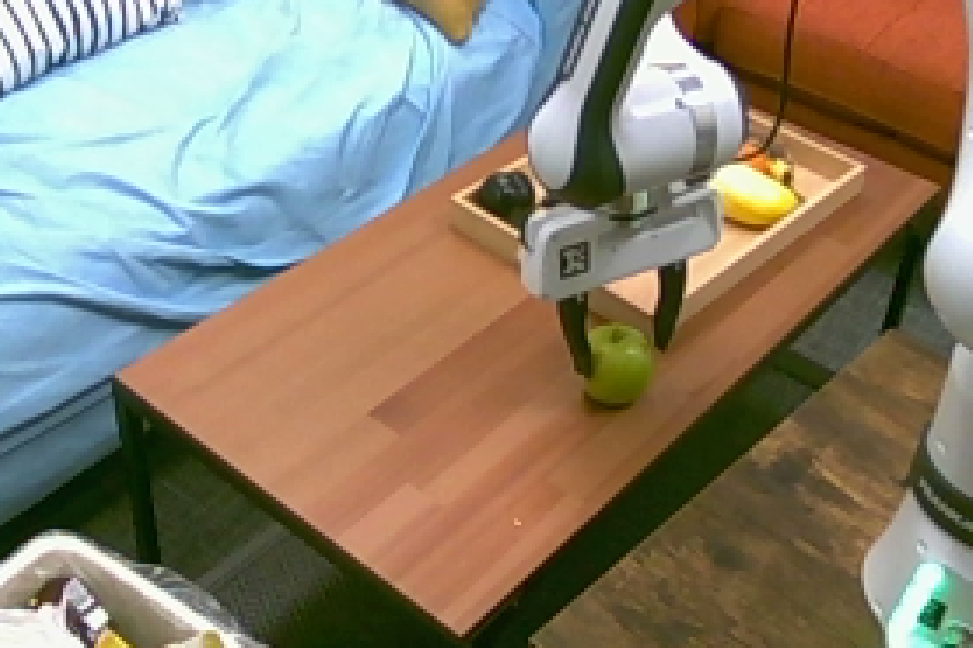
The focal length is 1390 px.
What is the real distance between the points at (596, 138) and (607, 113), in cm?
2.1
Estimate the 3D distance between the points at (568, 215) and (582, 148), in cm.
17.6
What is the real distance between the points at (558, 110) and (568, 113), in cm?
1.3
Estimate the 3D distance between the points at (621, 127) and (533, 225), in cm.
18.7
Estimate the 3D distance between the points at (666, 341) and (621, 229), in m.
0.14
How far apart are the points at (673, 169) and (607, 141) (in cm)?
7.5
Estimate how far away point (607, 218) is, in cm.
122.8
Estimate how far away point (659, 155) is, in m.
1.07
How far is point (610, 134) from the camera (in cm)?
104.8
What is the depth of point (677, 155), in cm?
108.3
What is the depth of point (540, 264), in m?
1.22
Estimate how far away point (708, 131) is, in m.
1.09
